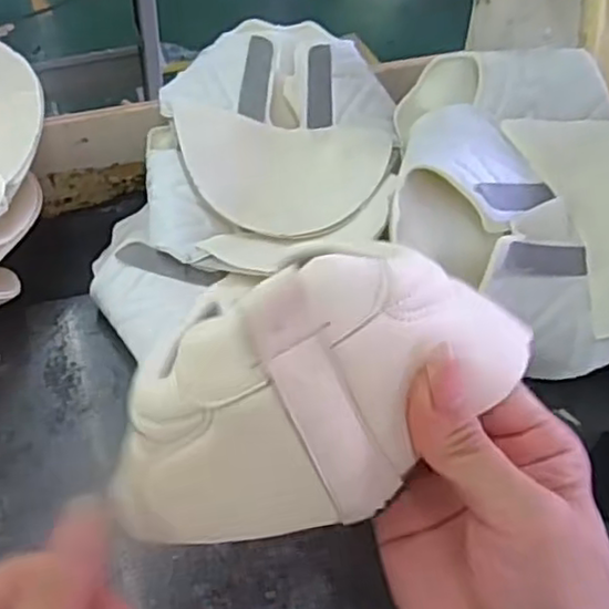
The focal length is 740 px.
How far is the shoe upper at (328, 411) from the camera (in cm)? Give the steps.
Edges: (137, 540), (441, 267)
True size ~ 12.9 cm
Size in the image = sqrt((441 - 137)**2 + (540 - 267)**2) = 409 px
Depth = focal length * true size / size in the image = 740 * 12.9 / 409 = 23.3 cm
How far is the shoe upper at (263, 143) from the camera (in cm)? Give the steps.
Edges: (161, 112), (393, 112)
True size ~ 17.6 cm
Size in the image = 393 - 161 = 232 px
Depth = focal length * true size / size in the image = 740 * 17.6 / 232 = 56.1 cm
